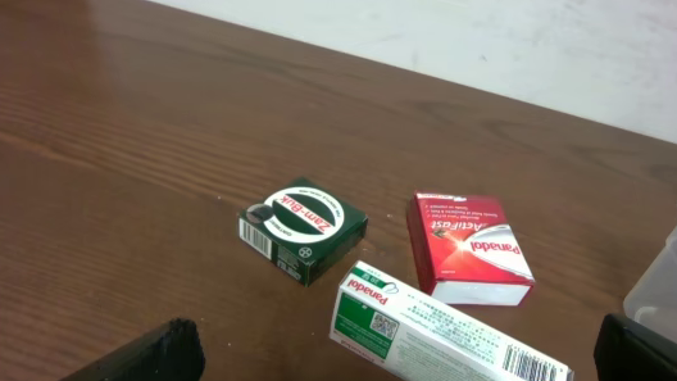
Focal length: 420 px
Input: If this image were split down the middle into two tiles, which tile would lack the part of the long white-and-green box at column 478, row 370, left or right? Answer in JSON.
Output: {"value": "left"}
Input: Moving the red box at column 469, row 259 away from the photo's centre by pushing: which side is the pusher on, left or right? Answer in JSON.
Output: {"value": "left"}
